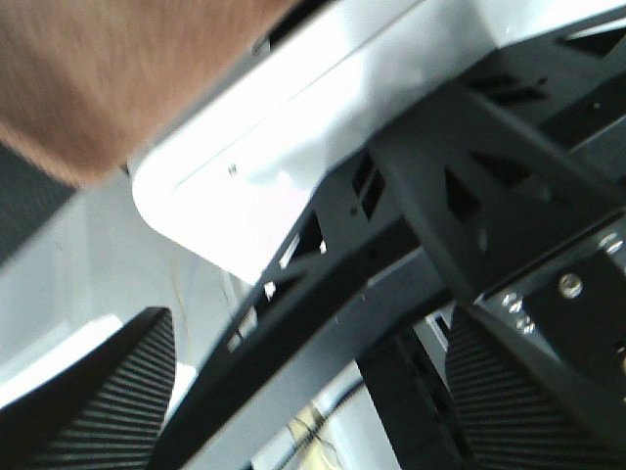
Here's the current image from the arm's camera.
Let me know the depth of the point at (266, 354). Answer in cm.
32.5
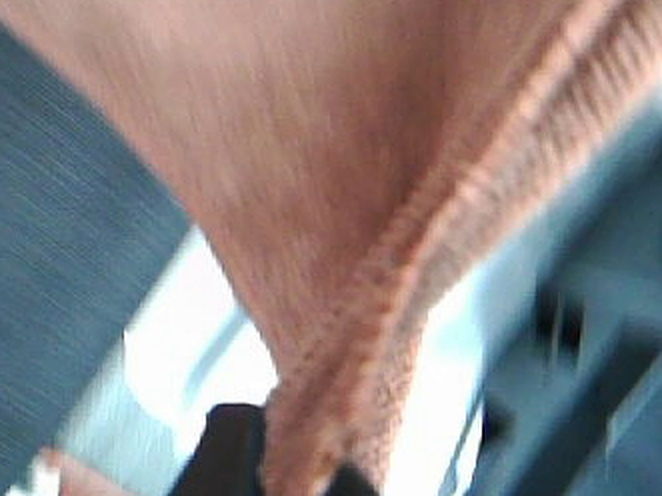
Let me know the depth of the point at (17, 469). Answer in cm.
26.7
